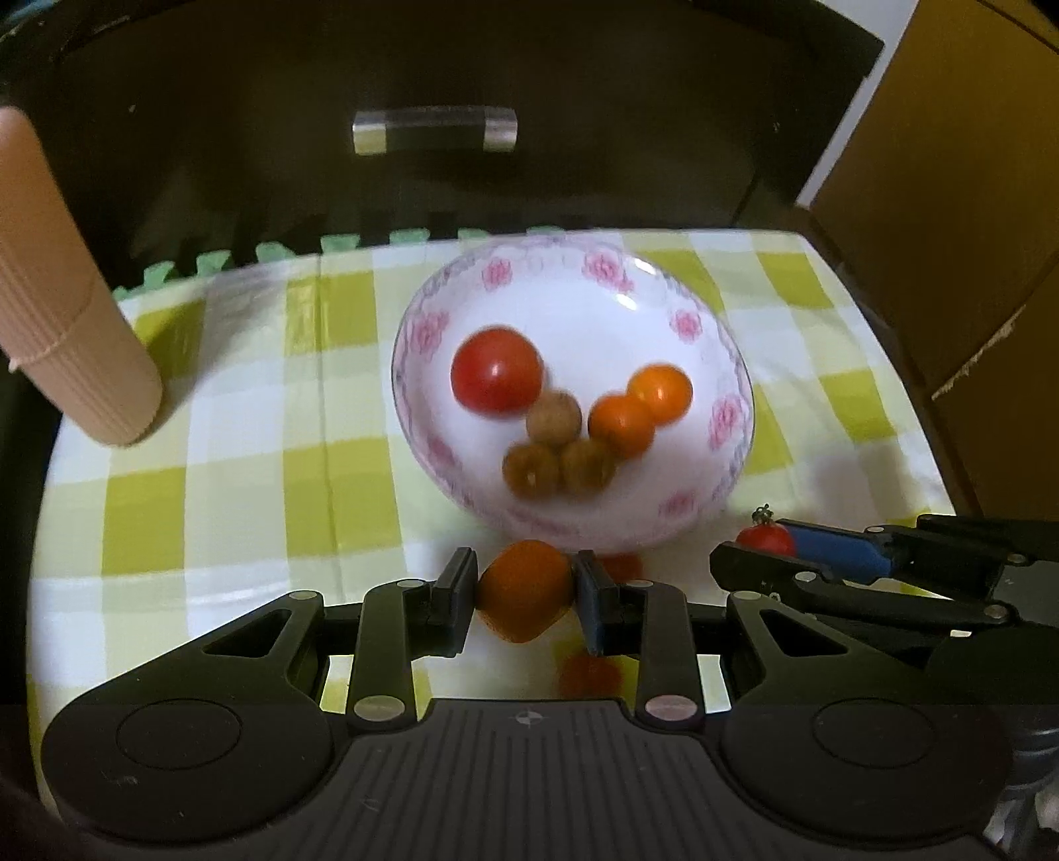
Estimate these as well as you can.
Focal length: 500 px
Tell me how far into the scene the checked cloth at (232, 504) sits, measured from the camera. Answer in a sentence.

Seen from the camera, the checked cloth at (232, 504) lies at a depth of 20.8 cm.

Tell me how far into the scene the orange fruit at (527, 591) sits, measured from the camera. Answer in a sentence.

Seen from the camera, the orange fruit at (527, 591) lies at a depth of 13.5 cm.

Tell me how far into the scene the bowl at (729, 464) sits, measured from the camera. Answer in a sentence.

Seen from the camera, the bowl at (729, 464) lies at a depth of 22.3 cm.

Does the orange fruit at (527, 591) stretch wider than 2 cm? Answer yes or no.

Yes.

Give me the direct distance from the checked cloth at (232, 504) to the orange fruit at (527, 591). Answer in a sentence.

Going straight from the checked cloth at (232, 504) to the orange fruit at (527, 591) covers 16.0 cm.

